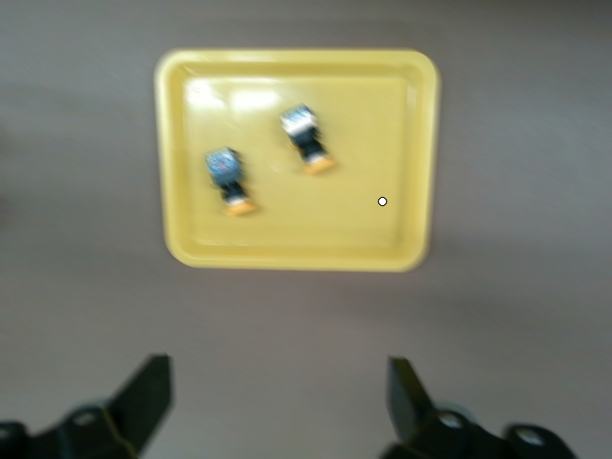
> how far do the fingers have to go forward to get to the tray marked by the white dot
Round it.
0.33 m.
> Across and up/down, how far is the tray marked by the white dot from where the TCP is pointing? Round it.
0.11 m right, 0.06 m up.
